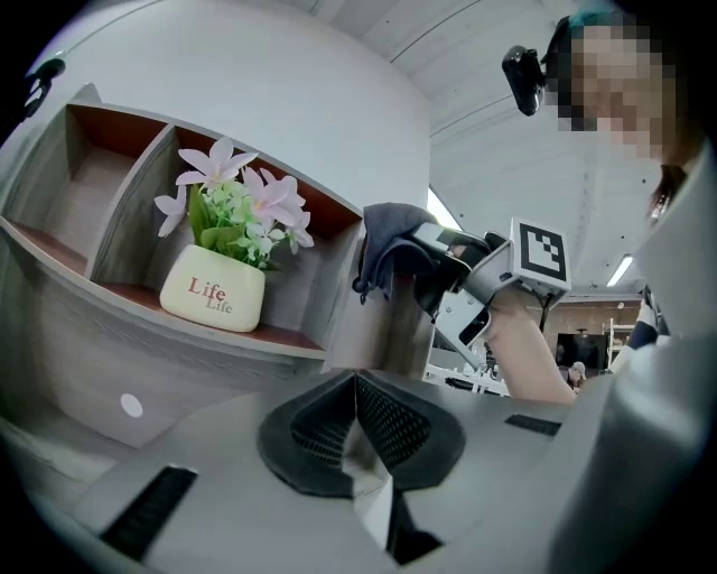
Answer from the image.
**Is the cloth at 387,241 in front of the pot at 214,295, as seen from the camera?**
no

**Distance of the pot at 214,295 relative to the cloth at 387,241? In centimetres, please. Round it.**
20

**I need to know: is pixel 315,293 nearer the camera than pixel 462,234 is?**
no

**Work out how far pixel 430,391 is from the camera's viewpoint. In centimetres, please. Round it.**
7

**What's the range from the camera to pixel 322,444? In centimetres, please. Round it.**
7

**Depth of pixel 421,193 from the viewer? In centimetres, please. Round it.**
61

